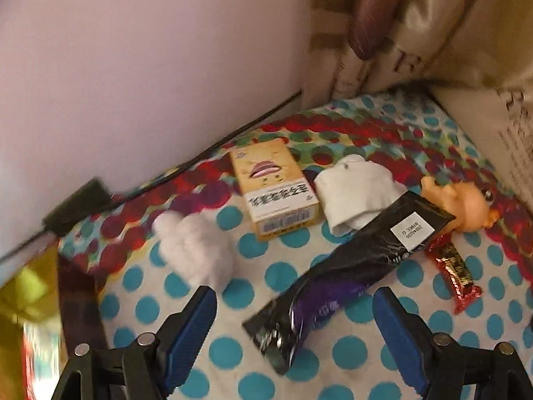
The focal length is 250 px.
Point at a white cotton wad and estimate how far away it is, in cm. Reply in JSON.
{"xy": [196, 245], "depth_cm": 15.1}
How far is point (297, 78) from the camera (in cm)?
26.7
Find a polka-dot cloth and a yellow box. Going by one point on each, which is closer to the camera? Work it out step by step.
Polka-dot cloth: pixel (330, 393), depth ≈ 13.0 cm
Yellow box: pixel (272, 189), depth ≈ 18.5 cm
Depths: 13.0 < 18.5
Closer to the camera: polka-dot cloth
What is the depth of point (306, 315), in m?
0.14
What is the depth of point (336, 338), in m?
0.15
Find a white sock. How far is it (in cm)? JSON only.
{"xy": [356, 195], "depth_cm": 17.5}
